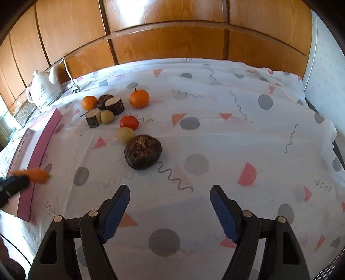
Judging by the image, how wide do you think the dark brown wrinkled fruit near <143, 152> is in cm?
Roughly 4.8 cm.

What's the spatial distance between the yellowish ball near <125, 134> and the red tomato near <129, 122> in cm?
Roughly 2.7 cm.

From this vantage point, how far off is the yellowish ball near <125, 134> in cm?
Roughly 18.1 cm.

